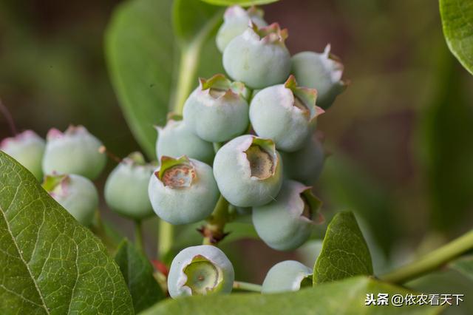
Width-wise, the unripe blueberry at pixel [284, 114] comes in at 12 millimetres.
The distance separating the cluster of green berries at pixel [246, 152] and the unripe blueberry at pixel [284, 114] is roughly 9 millimetres.
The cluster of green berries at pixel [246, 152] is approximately 28 millimetres in width.
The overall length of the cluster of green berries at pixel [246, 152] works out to 47 millimetres.
